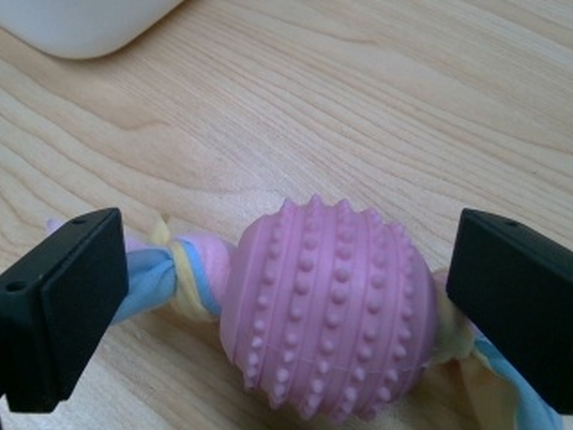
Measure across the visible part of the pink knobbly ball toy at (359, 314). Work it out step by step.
True size ≈ 4.4 cm
Endpoints: (228, 292), (434, 328)
Size in pixels = sqrt((434 - 228)^2 + (328 - 292)^2) = 209 px
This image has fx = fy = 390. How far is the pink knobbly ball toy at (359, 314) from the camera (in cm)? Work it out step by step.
Distance = focal length * true size / size in pixels = 390 * 4.4 / 209 = 8.2 cm
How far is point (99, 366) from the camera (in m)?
0.125
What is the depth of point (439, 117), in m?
0.168
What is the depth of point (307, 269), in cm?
8.0
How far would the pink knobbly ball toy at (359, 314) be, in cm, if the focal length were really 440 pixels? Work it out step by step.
Distance = focal length * true size / size in pixels = 440 * 4.4 / 209 = 9.3 cm
